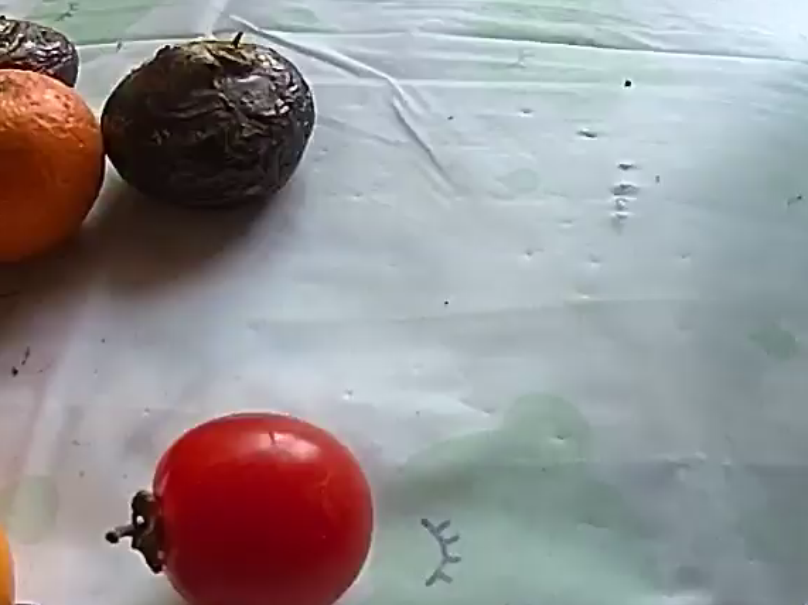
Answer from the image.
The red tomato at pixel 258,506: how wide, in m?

~0.028m

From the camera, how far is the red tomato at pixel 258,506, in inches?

~4.0in

